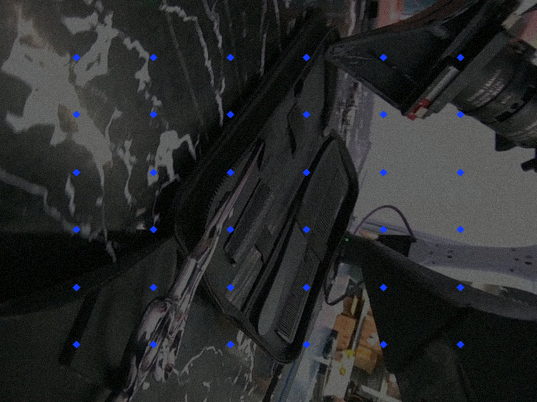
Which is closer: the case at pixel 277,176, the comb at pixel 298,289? the case
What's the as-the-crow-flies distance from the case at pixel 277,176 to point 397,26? 15.6 centimetres
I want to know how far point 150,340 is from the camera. 11.1 centimetres
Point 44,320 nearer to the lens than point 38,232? yes
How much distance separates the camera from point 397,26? 26.0 centimetres
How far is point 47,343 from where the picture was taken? 6.5 centimetres
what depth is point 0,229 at 8.5 centimetres
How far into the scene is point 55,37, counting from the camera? 8.6 centimetres
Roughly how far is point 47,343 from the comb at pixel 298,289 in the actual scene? 25.3 centimetres
